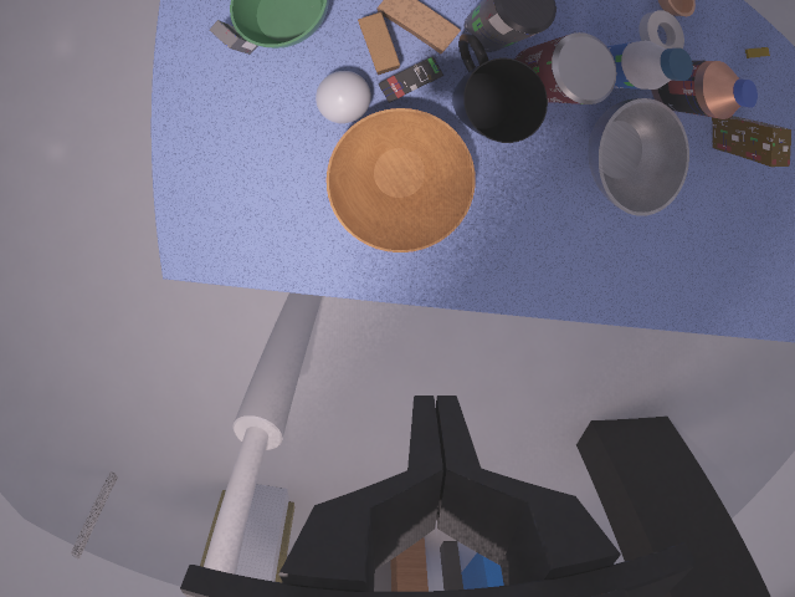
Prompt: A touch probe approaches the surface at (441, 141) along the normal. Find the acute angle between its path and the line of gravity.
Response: 54 deg

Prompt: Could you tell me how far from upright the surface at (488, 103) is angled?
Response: 90 deg

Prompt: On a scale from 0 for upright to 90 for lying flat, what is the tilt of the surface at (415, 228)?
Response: 36 deg

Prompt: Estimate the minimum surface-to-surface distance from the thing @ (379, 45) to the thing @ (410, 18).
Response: 0.6 cm

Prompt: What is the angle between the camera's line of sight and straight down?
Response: 29 deg

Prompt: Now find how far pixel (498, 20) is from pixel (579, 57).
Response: 7.6 cm

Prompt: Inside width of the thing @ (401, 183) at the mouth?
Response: 14.4 cm

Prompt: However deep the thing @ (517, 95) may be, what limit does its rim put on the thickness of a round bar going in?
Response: 7.6 cm

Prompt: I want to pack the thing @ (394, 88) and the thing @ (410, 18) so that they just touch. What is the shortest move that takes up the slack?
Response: 0.9 cm

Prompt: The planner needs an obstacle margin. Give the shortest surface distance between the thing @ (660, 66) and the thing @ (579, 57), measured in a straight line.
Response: 2.4 cm

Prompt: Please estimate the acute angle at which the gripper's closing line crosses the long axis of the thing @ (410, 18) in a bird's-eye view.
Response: 35 deg

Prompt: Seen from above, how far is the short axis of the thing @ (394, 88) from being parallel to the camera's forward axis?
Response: 29 deg

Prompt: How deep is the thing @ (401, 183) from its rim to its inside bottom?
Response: 5.8 cm

